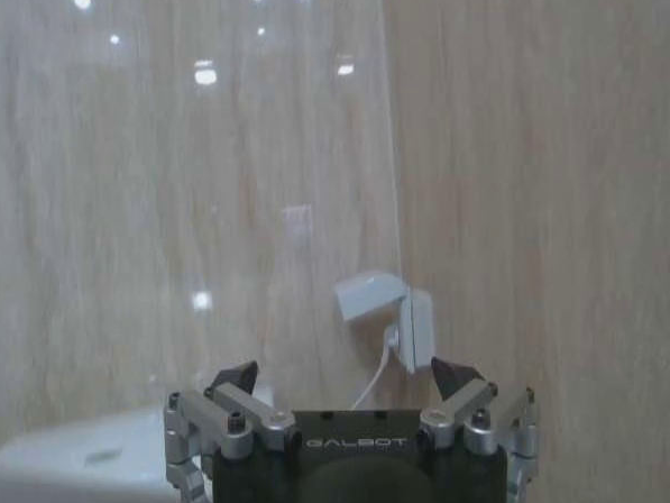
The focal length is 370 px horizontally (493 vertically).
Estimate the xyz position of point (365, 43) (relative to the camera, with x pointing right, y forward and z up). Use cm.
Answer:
(6.2, 74.5, 31.8)

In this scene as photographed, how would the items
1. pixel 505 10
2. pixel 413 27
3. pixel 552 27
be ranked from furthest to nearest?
1. pixel 413 27
2. pixel 505 10
3. pixel 552 27

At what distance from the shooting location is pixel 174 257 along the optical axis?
683 millimetres

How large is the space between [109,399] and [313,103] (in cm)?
56.7

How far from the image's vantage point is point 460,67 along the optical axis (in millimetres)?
507

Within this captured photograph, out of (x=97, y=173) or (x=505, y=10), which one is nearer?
(x=505, y=10)

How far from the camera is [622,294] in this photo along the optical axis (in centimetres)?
28.0

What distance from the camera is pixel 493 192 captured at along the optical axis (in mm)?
452

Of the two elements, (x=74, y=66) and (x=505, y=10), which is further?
(x=74, y=66)

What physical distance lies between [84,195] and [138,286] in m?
0.162

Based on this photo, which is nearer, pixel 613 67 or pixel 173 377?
pixel 613 67

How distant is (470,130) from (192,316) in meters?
0.533

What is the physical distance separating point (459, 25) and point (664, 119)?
31.2cm

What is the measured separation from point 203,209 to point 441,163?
438 mm

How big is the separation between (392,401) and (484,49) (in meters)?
0.476

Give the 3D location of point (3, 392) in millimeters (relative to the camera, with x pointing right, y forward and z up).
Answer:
(-591, 634, -188)

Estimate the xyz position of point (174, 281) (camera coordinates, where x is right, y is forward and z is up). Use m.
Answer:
(-0.302, 0.681, -0.042)

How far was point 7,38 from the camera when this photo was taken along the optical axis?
2.191ft

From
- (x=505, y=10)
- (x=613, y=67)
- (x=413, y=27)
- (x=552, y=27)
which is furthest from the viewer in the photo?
(x=413, y=27)

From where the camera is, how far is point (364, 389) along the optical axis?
69.4 centimetres

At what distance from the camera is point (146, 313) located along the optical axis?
2.205 ft

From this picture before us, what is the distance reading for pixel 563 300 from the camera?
34.3cm

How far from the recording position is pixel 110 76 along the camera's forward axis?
2.250 feet
